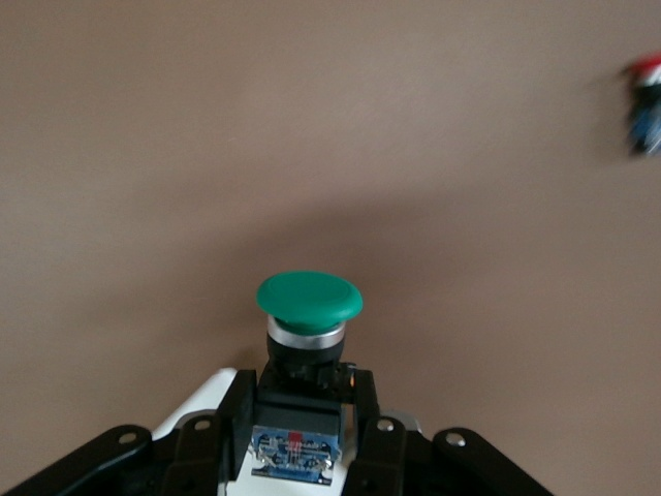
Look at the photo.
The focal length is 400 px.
Question: What's the camera depth reading for the green-capped button at (x=310, y=295)? Tell me briefly.
Answer: Along the camera's viewing axis, the green-capped button at (x=310, y=295) is 5.8 inches out.

Question: From this vantage point, how far off is the surface at (x=149, y=339)? Tell me briefly.
Answer: The surface at (x=149, y=339) lies at roughly 17.2 inches from the camera.

Question: From where this photo was taken, how far away is the surface at (x=206, y=73)? Tell me briefly.
Answer: The estimated depth of the surface at (x=206, y=73) from the camera is 14.6 inches.

